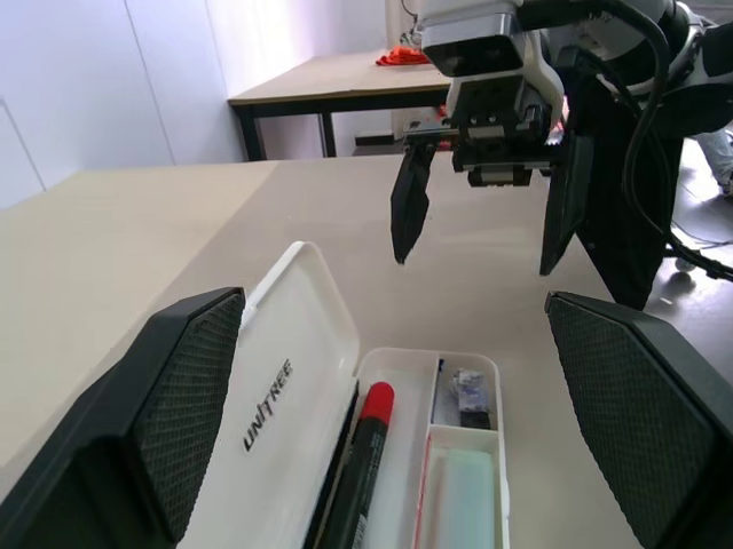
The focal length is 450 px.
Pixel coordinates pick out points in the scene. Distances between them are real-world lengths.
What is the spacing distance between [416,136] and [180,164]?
852 mm

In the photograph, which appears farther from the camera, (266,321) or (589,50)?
(589,50)

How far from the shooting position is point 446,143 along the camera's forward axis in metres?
0.278

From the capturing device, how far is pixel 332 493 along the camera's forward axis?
22.0 centimetres

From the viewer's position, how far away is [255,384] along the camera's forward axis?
0.616 ft

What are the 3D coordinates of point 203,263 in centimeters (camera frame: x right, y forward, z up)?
(-16.9, 47.6, 1.4)

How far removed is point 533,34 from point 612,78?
123 mm

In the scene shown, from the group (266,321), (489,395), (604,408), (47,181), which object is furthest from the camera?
(47,181)

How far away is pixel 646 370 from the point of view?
6.8 cm

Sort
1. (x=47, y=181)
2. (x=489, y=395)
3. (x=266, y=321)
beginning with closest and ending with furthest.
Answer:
(x=266, y=321)
(x=489, y=395)
(x=47, y=181)

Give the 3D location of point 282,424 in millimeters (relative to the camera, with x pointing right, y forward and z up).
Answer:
(-37, 201, -66)

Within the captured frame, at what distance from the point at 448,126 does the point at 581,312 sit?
0.202 meters

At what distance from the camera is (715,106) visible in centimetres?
35.0

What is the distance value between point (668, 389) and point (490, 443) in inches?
7.45

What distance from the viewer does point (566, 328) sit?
0.095 metres

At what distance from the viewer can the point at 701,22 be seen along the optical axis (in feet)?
1.053

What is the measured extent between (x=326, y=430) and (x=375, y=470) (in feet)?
0.103

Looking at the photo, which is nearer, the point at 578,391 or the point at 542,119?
the point at 578,391

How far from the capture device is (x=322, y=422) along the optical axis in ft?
0.766

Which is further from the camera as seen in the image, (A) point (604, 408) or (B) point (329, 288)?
(B) point (329, 288)

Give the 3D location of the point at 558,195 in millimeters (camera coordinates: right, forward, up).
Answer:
(100, 233, 43)

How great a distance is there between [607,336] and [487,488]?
16.5 centimetres

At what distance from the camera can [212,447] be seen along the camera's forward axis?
81 millimetres
